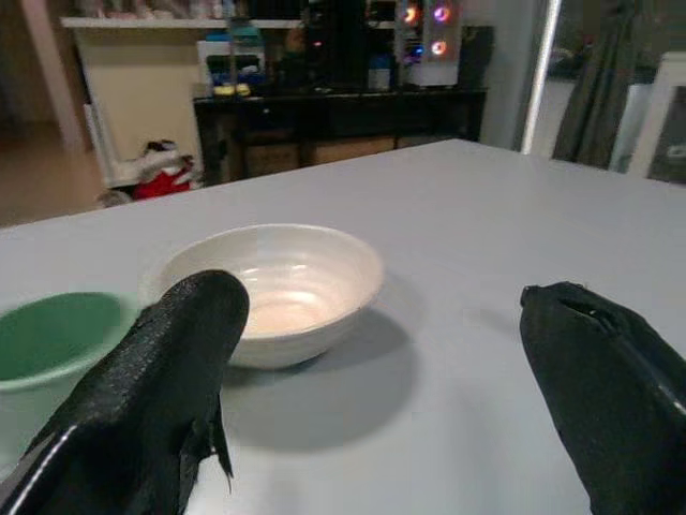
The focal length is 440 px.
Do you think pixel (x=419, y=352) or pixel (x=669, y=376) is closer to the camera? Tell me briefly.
Pretty sure it's pixel (x=669, y=376).

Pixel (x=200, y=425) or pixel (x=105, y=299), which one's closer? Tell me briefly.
Pixel (x=200, y=425) is closer.

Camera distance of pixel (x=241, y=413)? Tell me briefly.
About 27.0 cm from the camera.

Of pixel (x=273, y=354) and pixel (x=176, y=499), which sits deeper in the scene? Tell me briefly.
Pixel (x=273, y=354).

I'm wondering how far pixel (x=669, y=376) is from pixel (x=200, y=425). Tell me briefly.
I'd say 7.3 cm.

